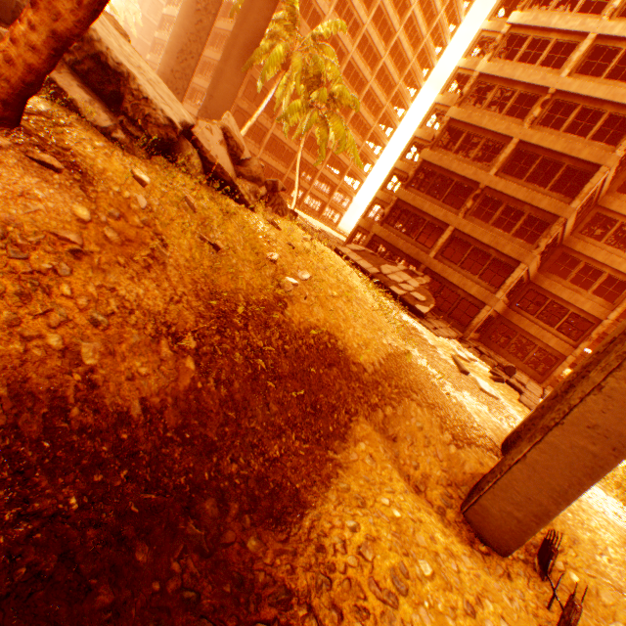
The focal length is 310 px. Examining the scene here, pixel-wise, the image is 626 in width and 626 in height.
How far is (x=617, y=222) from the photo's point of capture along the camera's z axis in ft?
65.2

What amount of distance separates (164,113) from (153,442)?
5.48 metres

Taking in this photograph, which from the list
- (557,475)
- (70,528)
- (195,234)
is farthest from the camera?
(557,475)

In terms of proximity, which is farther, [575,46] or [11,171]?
[575,46]

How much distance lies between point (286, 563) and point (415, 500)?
12.2ft

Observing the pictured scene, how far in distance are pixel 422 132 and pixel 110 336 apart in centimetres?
3137

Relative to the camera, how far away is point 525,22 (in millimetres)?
19203

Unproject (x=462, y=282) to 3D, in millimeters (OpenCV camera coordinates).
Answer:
(9546, -1972, 20031)

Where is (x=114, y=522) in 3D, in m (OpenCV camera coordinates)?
(-1.97, 2.09, 3.12)

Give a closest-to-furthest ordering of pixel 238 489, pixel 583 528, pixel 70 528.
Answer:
1. pixel 70 528
2. pixel 238 489
3. pixel 583 528

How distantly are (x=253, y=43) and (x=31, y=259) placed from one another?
22364mm

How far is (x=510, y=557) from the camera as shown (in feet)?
22.7

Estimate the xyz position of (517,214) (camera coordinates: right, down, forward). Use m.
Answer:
(14.37, -6.89, 21.95)

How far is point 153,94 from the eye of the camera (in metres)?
5.64

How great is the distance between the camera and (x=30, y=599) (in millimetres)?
2369

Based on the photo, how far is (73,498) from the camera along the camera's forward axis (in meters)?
2.89

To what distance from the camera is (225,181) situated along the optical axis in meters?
7.60

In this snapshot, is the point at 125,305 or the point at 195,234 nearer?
the point at 125,305

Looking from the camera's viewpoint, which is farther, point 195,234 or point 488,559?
point 488,559

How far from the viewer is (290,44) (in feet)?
62.5

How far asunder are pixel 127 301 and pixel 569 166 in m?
23.0

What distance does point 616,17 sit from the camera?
55.6ft

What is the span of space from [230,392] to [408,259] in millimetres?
19699
